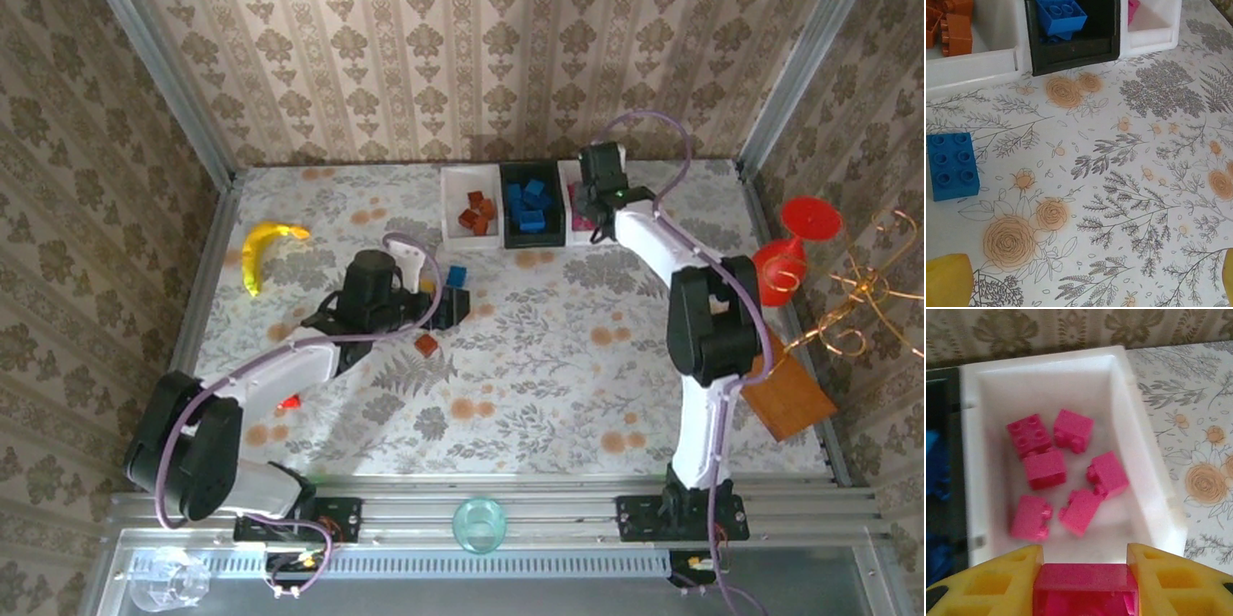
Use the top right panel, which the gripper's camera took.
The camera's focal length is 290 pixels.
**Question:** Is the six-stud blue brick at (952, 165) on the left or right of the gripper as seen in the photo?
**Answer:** left

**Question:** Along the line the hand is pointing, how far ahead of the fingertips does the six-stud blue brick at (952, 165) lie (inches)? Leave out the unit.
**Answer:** 4.8

